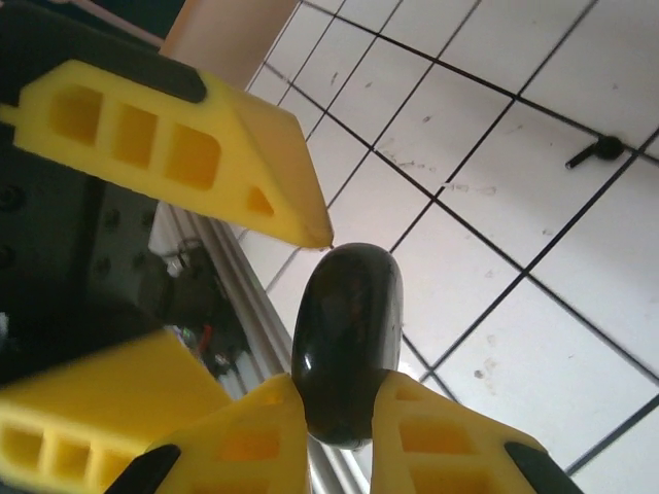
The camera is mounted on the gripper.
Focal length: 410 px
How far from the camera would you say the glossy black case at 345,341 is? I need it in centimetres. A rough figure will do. Close to 8cm.
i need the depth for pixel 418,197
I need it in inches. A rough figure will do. Close to 14in.
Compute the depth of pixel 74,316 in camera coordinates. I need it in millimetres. 119mm, roughly.
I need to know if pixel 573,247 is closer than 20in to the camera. yes
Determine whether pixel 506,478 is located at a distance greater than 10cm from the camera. no
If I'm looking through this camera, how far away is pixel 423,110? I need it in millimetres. 378mm or so.
